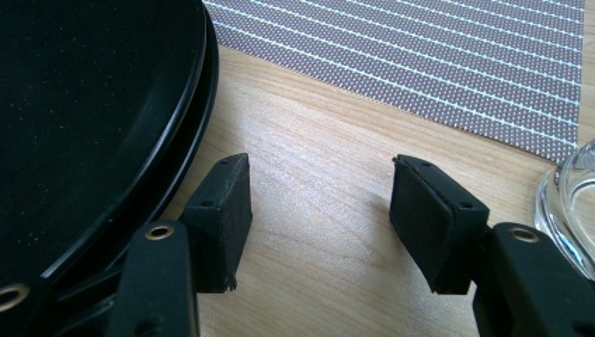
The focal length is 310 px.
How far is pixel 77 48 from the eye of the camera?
0.398 ft

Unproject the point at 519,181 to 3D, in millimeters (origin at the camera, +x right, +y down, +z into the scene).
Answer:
(86, 5, 116)

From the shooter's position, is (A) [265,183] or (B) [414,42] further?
(B) [414,42]

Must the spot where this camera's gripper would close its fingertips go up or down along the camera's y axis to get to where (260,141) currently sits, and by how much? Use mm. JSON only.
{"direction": "up", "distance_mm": 18}

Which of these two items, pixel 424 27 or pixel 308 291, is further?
pixel 424 27

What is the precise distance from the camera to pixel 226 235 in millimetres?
69

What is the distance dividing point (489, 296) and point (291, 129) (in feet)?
0.289

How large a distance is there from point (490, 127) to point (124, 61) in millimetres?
149

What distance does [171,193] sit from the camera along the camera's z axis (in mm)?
84

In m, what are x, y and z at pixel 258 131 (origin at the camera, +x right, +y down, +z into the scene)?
(-0.016, -0.015, 0.127)

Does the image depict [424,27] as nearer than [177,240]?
No

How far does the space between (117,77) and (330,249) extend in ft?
0.321

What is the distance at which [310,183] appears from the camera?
11.5 cm

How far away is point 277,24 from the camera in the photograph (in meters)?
0.160

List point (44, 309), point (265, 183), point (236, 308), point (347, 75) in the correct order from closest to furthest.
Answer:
point (44, 309), point (236, 308), point (265, 183), point (347, 75)

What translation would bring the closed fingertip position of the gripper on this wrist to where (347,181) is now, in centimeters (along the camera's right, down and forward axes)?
(1.0, -0.1, 0.3)

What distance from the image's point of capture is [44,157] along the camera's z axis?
9.8 cm

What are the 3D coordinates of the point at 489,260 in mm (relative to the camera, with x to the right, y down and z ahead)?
(40, 19, 64)

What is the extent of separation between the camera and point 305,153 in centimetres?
12.2

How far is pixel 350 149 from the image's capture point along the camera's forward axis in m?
0.123

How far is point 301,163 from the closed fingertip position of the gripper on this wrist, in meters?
0.013

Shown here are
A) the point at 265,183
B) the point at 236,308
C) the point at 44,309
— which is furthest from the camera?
the point at 265,183

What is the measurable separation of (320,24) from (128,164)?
12.4 cm

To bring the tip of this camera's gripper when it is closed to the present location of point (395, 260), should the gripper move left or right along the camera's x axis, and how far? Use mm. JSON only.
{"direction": "right", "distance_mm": 24}

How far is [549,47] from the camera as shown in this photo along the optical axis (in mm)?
153

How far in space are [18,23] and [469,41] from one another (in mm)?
209
